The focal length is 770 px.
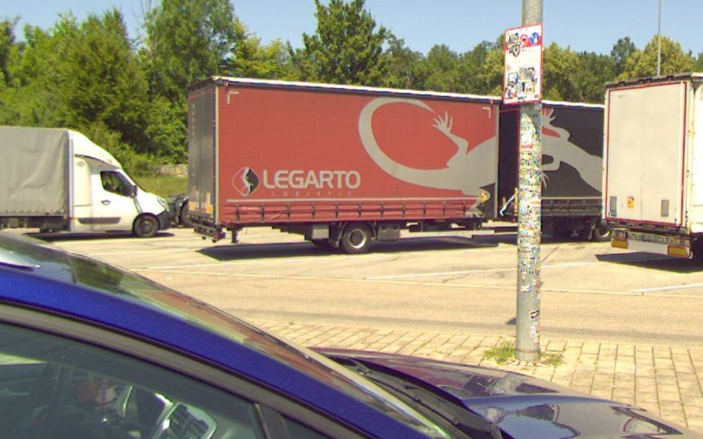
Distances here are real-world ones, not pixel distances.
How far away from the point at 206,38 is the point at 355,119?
25.1 m

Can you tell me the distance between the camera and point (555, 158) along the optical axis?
2187 centimetres

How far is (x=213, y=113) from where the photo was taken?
17623mm

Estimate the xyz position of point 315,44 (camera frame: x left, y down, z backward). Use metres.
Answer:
(2.01, -9.60, -44.38)

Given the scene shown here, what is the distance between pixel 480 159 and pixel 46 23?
1329 inches

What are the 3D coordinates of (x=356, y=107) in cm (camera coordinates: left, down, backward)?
(-16, -266, -1904)

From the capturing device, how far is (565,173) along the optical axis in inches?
863

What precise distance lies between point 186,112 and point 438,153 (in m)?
6.46

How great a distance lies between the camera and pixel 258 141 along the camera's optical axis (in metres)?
18.1

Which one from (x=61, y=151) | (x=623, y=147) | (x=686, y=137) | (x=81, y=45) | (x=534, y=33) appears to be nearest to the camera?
(x=534, y=33)

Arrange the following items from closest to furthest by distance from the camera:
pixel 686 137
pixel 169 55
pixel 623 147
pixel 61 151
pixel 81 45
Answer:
pixel 686 137, pixel 623 147, pixel 61 151, pixel 81 45, pixel 169 55

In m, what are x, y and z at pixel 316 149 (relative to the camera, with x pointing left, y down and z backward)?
(0.80, -1.61, -18.67)

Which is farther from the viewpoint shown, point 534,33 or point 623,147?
point 623,147

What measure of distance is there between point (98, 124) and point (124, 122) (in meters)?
4.71

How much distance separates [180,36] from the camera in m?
41.3

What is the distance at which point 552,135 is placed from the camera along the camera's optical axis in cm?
2171

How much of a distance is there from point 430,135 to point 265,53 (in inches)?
1044

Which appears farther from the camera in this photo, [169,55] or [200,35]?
[200,35]

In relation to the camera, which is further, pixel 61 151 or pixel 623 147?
pixel 61 151

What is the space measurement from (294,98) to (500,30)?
40.0ft

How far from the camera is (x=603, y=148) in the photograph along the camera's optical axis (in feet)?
56.5

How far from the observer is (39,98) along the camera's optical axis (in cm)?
3832

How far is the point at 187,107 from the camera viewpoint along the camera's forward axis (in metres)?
19.4
